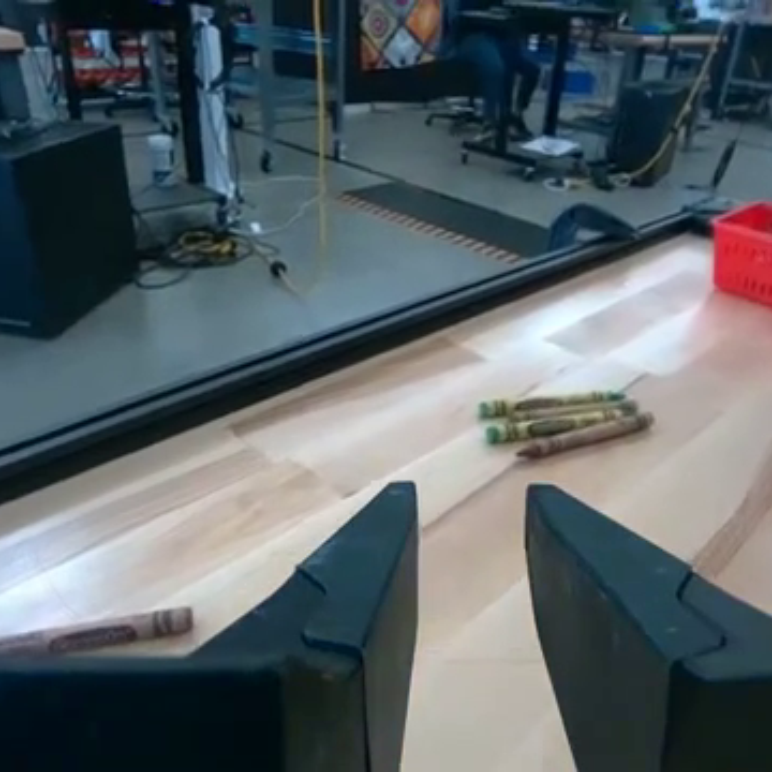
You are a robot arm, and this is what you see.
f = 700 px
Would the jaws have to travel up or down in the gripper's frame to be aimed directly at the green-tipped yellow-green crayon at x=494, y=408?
down
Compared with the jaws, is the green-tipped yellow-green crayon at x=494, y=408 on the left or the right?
right
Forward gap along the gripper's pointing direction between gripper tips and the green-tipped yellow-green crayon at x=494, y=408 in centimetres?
26.8
